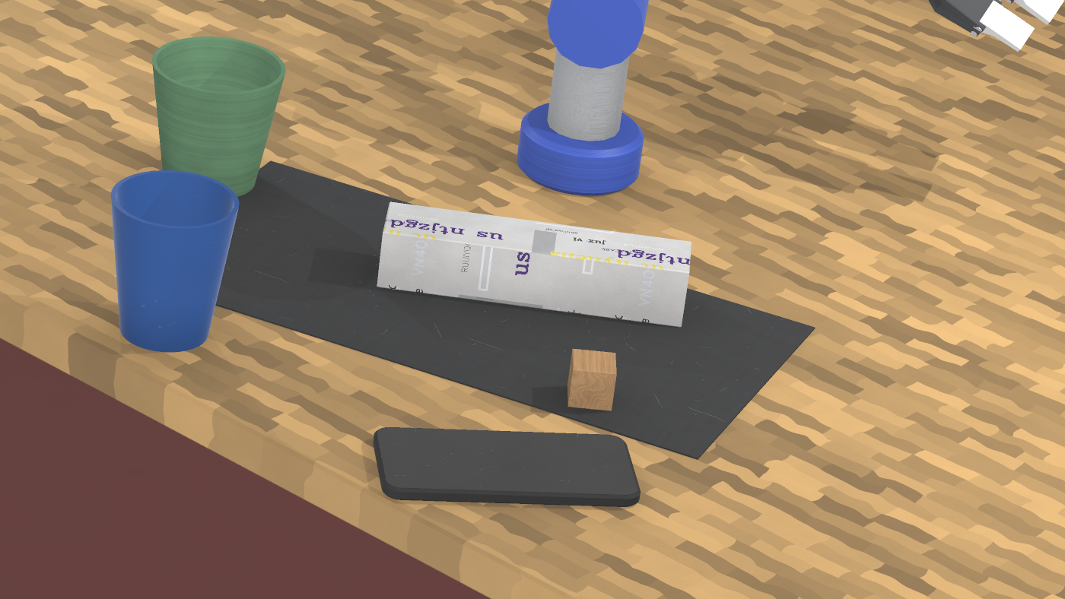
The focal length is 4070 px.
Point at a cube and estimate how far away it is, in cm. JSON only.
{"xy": [592, 379], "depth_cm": 250.5}
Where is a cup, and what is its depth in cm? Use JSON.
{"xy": [170, 255], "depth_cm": 247.8}
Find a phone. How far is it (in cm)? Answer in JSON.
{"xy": [505, 467], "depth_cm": 242.6}
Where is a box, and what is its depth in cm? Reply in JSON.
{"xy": [534, 264], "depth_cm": 261.0}
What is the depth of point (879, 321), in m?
2.667
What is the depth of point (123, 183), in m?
2.513
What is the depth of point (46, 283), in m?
2.581
